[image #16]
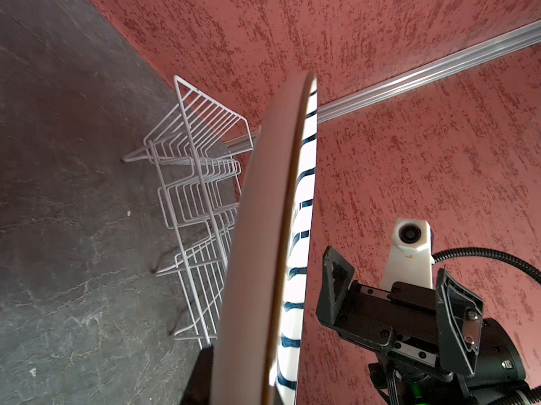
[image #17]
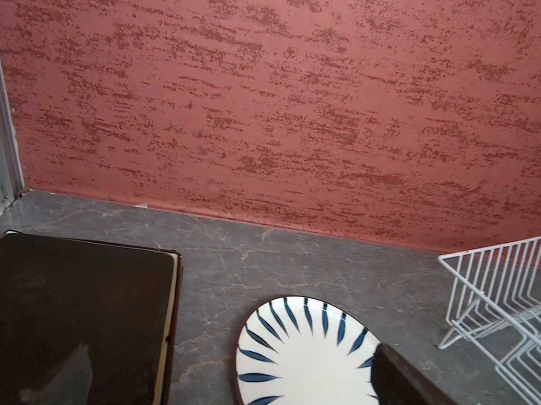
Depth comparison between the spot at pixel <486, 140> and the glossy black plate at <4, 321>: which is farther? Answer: the spot at pixel <486, 140>
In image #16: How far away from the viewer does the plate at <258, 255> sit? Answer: 0.068 m
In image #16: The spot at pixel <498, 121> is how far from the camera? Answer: 0.759 m
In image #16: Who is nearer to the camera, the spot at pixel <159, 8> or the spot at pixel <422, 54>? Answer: the spot at pixel <159, 8>
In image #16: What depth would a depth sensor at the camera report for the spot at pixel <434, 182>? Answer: 0.763 m
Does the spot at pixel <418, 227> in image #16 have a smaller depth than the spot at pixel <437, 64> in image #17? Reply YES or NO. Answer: YES
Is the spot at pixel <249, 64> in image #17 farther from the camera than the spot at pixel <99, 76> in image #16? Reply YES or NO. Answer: YES
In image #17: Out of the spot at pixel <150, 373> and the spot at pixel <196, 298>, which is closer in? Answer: the spot at pixel <150, 373>
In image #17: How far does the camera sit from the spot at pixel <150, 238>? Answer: 0.436 m
